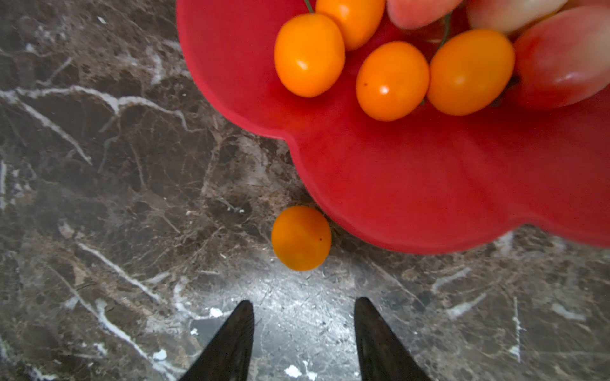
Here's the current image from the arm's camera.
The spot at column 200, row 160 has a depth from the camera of 0.147 metres.
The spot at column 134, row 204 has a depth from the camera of 0.158 metres.
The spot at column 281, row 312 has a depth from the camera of 0.141 metres.
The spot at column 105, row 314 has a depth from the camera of 0.167 metres.
